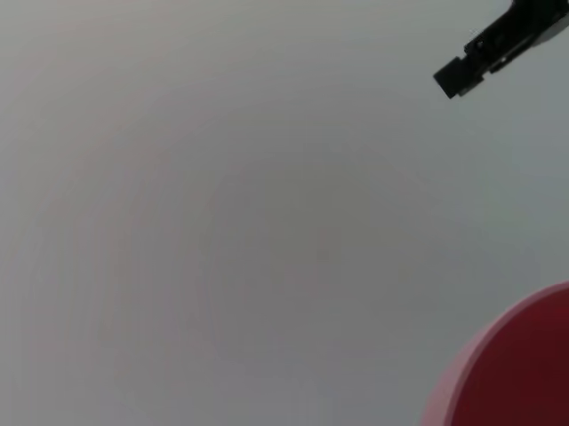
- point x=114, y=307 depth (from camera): 43 centimetres
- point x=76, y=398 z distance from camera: 41 centimetres
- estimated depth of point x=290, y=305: 43 centimetres
